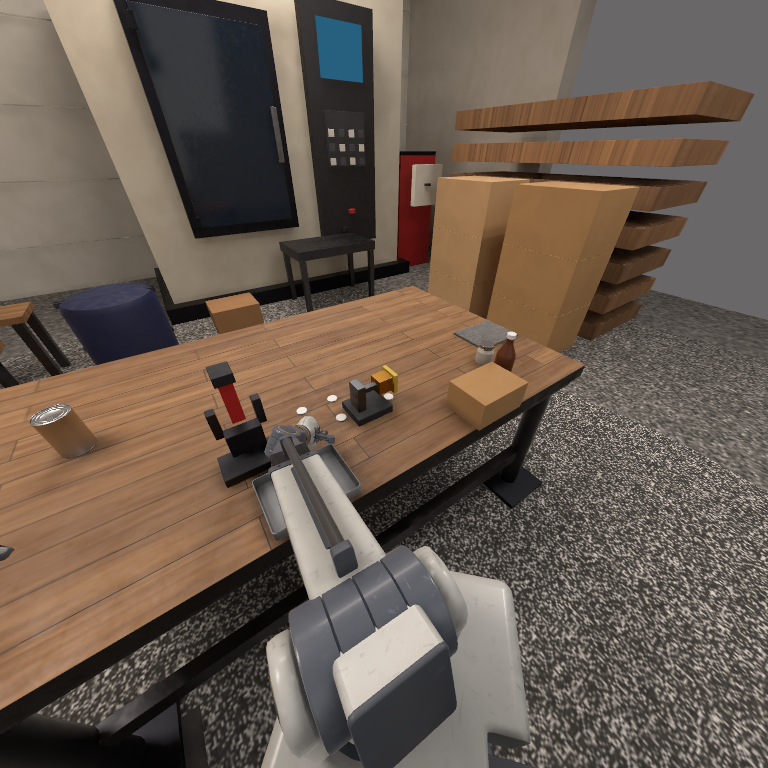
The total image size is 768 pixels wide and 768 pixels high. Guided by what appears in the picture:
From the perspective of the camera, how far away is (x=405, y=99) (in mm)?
5663

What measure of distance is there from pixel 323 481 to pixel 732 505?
8.126 ft

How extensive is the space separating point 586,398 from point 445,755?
2.689 m

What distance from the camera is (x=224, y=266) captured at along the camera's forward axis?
365.2 cm

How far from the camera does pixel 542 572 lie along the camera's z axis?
4.767ft

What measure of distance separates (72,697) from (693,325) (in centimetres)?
558.1

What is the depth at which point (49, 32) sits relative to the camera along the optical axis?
10.885 feet

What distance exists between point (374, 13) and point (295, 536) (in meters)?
5.047

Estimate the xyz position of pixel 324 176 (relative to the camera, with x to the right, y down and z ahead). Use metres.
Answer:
(-0.706, -2.463, 3.636)

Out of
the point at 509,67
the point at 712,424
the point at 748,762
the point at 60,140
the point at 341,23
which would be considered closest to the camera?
the point at 748,762

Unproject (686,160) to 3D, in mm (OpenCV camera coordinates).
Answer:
(2388, -1765, 2419)

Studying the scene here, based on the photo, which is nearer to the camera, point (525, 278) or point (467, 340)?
point (467, 340)

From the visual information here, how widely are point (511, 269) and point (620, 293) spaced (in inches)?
47.40

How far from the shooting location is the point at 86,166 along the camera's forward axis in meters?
3.926

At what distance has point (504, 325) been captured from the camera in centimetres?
309.8

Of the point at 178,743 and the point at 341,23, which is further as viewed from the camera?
the point at 341,23

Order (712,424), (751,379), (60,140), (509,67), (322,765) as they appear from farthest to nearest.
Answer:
(509,67)
(60,140)
(751,379)
(712,424)
(322,765)

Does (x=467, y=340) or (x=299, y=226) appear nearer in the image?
(x=467, y=340)

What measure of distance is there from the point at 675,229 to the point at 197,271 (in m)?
5.045

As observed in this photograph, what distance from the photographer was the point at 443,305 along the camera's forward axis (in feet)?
6.079

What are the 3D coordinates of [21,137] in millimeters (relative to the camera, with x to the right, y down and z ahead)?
(-4197, -2854, 3547)

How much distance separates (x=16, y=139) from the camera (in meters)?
3.535

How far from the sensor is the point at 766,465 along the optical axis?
1949 millimetres
